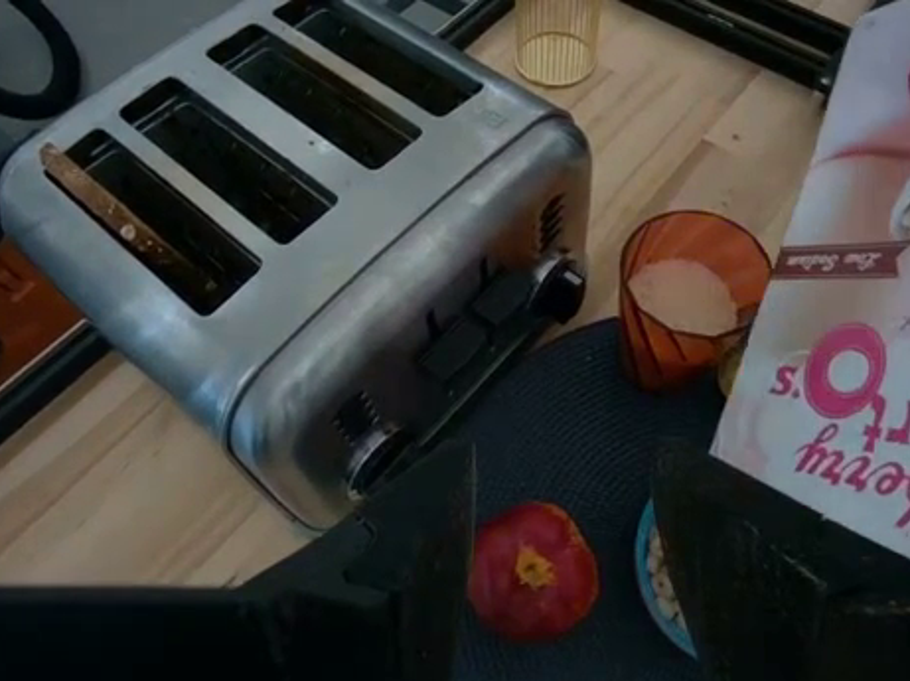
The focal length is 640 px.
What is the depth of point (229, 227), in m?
0.30
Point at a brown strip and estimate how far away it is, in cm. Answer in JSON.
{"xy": [137, 235], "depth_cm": 30.0}
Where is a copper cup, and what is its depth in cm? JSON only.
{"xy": [672, 356], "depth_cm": 38.3}
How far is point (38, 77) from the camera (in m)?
1.74
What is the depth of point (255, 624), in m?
0.03
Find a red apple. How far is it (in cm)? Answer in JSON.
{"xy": [535, 569], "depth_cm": 33.5}
